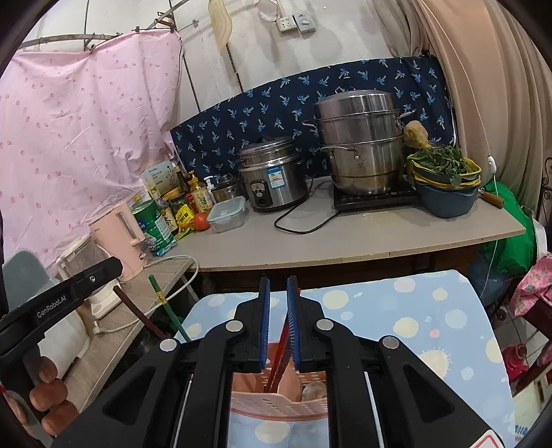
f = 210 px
Q: Work out how much farther the spot at pixel column 144, row 346 lies from the camera than the spot at pixel column 111, row 270 does. Give it in centimetres. Number only.
A: 36.2
Q: Depth estimate for the spot at pixel column 441, row 256, please. Give it in centimetres. Number only.
A: 52.8
Q: Which one is closer up, the spot at pixel column 112, row 264 or the spot at pixel column 217, row 337?
A: spot at pixel column 217, row 337
Q: Could you check which is nearer to the camera, the spot at pixel column 283, row 379 or the spot at pixel column 297, row 225?
A: spot at pixel column 283, row 379
Q: Distance from the spot at pixel column 112, row 264 to the spot at pixel column 144, row 346 in centimetres? Number only.
A: 56.1
